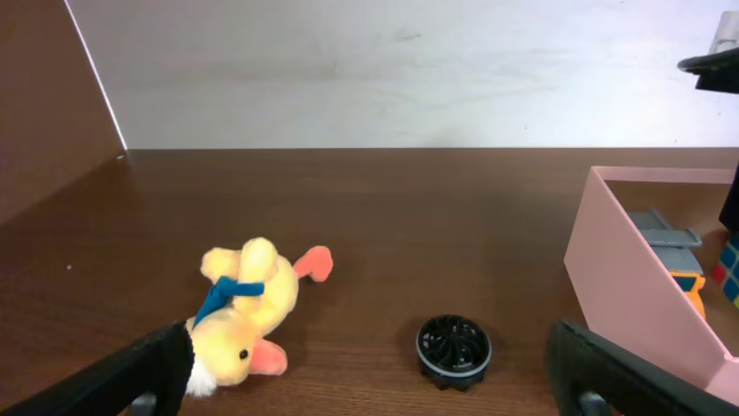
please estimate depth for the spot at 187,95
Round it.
approx. 63 cm
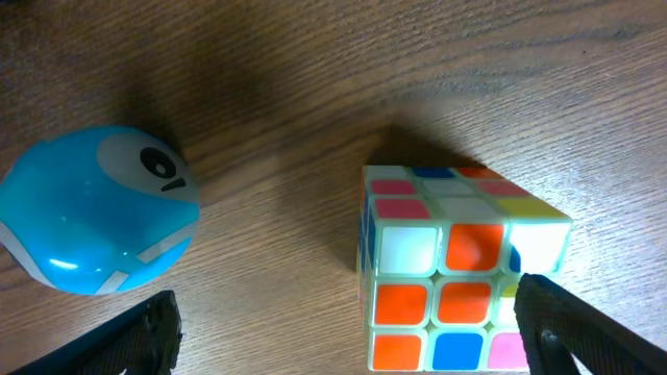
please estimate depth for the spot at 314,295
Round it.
approx. 17 cm
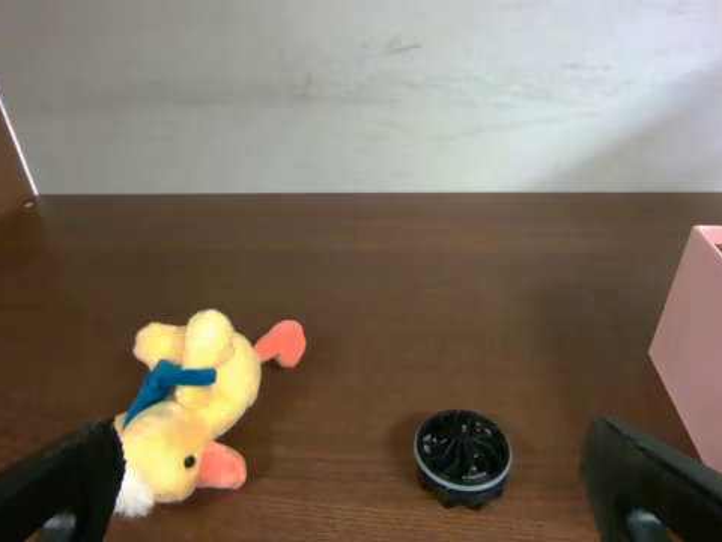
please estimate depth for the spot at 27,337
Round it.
approx. 41 cm
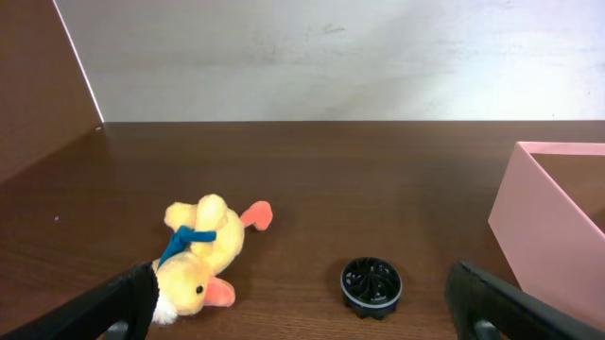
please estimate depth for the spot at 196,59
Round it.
approx. 59 cm
